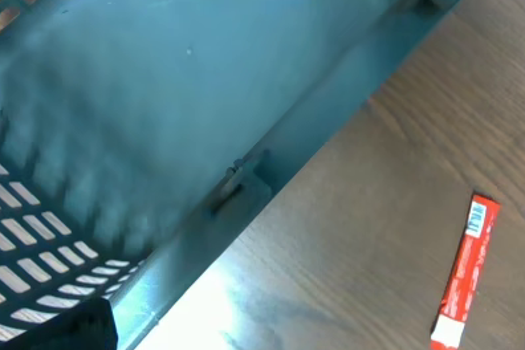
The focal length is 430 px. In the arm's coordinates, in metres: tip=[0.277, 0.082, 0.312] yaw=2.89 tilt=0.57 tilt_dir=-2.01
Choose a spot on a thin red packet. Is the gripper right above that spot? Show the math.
Thin red packet: at (456, 301)
Going straight down, the gripper lands at: (278, 238)
Offset right in the image ≈ 0.177 m
Offset up in the image ≈ -0.060 m
Image right, in the arm's axes = (cos(yaw), sin(yaw)) = (cos(2.89), sin(2.89)) = (-0.969, 0.249)
Image up, in the arm's axes = (-sin(yaw), cos(yaw)) = (-0.249, -0.969)
Move = offset right × image right + offset up × image up = 0.177 × (-0.969, 0.249) + (-0.060) × (-0.249, -0.969) = (-0.157, 0.102) m
Goal = tip + move = (0.277, 0.082) + (-0.157, 0.102) = (0.120, 0.184) m
Distance to move = √((-0.157)² + 0.102²) = 0.187 m
Lined up (within 0.02 m)? 0.187 ≥ 0.02, so no
